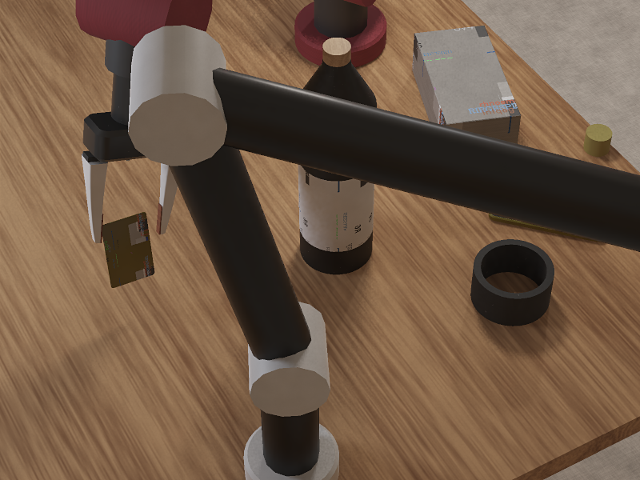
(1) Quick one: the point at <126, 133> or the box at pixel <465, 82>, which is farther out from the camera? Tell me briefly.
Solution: the box at pixel <465, 82>
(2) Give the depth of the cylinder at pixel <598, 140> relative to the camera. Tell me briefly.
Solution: It's 6.0 ft away.
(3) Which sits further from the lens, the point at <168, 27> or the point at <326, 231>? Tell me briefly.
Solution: It would be the point at <326, 231>.
